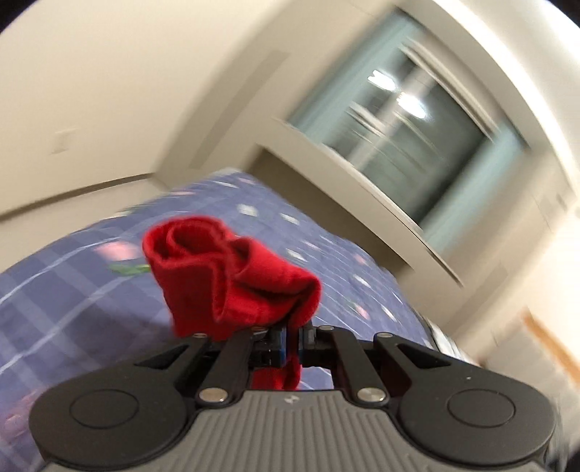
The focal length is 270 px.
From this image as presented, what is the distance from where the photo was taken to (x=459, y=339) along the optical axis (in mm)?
1985

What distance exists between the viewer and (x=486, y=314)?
1900mm

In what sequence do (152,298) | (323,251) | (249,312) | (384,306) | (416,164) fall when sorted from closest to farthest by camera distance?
(249,312) < (152,298) < (384,306) < (323,251) < (416,164)

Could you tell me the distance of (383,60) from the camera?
1683 millimetres

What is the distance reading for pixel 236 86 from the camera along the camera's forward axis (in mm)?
1428

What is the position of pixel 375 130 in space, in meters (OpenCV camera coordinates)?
(0.699, -1.036, 2.080)

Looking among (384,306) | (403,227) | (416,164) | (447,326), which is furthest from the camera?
(416,164)

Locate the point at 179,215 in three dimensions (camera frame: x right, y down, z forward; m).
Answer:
(-0.212, -0.068, 0.470)

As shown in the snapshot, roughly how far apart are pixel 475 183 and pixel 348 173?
133.9 centimetres

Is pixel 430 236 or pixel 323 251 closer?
pixel 323 251

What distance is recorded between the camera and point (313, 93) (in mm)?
1795

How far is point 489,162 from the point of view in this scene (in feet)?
6.136

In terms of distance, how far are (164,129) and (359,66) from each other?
1.507 m

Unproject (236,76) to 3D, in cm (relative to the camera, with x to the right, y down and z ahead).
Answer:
(-35.6, -108.9, 140.4)

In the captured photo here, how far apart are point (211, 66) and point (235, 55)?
0.175m

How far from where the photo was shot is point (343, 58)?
1683mm

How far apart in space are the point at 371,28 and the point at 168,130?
1771 millimetres

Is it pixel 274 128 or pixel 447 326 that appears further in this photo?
pixel 447 326

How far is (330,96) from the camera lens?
1.794 m

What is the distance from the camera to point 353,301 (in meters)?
0.739

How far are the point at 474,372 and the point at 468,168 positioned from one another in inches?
110.83

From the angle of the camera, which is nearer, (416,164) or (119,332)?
(119,332)

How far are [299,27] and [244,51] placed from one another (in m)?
0.387
